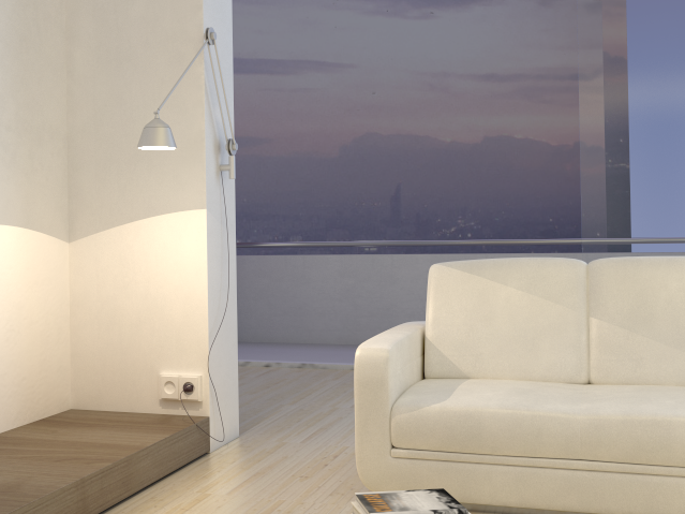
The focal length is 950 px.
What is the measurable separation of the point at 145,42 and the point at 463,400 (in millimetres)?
2159

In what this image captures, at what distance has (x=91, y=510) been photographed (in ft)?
10.6

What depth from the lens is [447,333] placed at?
3.94 meters

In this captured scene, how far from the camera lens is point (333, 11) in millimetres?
11387

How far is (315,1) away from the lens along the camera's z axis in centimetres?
1128

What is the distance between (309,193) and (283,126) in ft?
2.81

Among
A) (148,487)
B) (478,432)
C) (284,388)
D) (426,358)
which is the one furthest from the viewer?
(284,388)

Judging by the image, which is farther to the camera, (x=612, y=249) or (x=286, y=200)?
(x=286, y=200)

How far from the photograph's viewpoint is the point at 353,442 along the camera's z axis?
175 inches

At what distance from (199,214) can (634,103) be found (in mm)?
3284

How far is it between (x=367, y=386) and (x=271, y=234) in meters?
7.75

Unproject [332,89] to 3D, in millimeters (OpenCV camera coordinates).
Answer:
(-117, -2013, 11401)

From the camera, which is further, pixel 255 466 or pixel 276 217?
pixel 276 217

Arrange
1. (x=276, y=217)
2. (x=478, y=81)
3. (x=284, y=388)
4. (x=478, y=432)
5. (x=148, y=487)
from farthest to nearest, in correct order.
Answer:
(x=478, y=81) → (x=276, y=217) → (x=284, y=388) → (x=148, y=487) → (x=478, y=432)

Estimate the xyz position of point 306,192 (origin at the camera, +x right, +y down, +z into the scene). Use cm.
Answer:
(-43, -76, 1128)

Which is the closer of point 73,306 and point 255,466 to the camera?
point 255,466

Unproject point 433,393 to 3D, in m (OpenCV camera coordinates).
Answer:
(0.33, 0.50, 3.55)

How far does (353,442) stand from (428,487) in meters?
1.08

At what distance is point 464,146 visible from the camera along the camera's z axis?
39.9 ft

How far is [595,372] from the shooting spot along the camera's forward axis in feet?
12.4

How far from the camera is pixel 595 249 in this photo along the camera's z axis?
630 centimetres

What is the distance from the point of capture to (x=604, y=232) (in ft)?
20.6

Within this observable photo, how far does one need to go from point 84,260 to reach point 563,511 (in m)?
2.38
